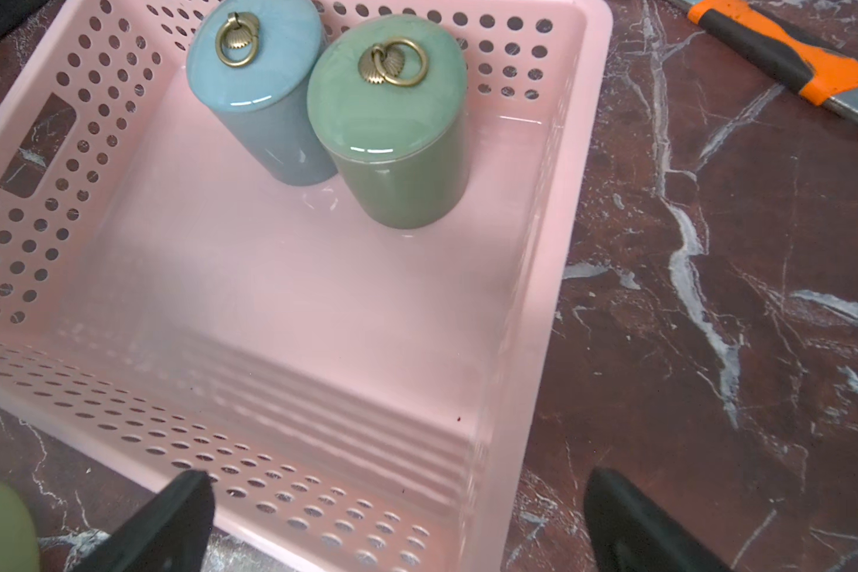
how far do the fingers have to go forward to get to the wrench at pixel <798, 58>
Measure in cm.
20 cm

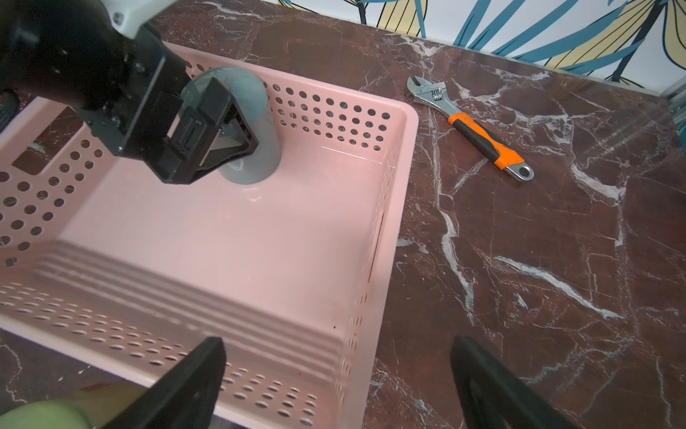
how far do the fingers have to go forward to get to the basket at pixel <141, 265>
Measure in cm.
13 cm

